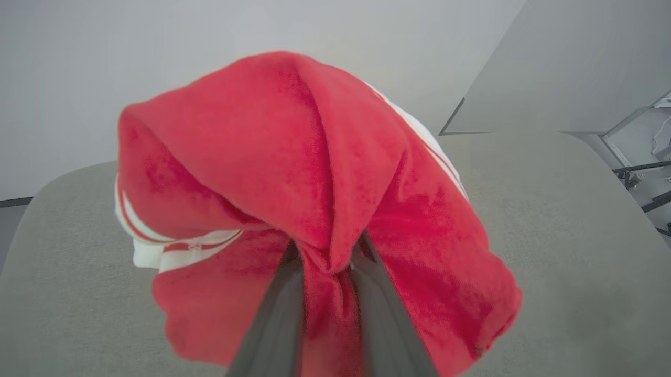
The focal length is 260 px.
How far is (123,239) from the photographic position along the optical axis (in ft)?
1.010

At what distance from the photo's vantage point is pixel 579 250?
1.232 ft

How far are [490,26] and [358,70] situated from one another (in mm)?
289

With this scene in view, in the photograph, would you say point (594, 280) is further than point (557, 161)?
No

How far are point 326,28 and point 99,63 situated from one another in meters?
0.406

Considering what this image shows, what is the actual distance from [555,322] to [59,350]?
575mm

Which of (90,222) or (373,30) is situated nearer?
(90,222)

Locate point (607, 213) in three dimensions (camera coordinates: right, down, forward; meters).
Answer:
(0.481, 0.060, 0.429)

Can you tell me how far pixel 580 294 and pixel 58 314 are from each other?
0.649 m

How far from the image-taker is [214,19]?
1.354 ft

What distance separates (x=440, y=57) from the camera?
0.570 meters

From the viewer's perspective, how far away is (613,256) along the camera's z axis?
1.257 feet

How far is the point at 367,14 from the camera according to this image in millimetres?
457

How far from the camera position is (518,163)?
45.4 cm

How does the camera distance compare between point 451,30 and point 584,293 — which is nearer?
point 584,293

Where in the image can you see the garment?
[314,172]

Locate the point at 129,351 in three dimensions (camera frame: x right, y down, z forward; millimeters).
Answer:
(-208, 175, 249)

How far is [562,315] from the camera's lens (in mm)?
324
